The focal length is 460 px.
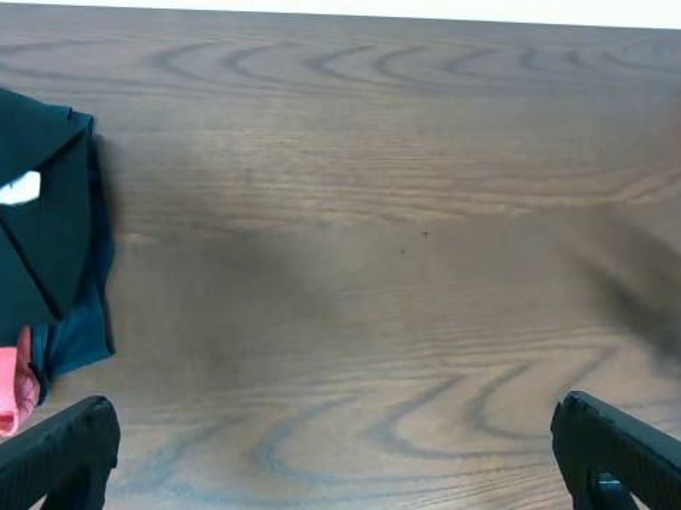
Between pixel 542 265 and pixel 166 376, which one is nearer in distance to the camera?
pixel 166 376

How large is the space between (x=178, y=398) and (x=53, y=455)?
1.179ft

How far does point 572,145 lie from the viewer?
64.0 cm

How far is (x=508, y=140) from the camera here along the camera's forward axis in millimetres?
620

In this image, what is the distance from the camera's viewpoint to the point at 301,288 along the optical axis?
474 millimetres

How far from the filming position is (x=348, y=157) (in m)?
0.556

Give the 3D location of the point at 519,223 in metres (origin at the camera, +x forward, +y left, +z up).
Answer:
(0.565, -0.220, 0.039)

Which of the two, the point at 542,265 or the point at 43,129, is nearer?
the point at 43,129

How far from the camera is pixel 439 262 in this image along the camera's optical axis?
1.700ft

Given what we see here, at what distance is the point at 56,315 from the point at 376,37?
1.789 ft

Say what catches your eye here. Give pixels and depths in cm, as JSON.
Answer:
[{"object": "navy-blue garment", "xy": [85, 333], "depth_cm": 38.9}]

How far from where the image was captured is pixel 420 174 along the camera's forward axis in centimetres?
56.6

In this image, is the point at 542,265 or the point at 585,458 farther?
the point at 542,265

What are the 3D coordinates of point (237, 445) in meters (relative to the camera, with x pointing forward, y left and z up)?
(0.400, 0.090, -0.167)

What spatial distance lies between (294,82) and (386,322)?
33.0cm

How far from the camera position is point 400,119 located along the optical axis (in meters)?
0.598

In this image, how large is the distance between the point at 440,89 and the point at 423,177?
0.156 m

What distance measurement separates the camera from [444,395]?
17.90 inches
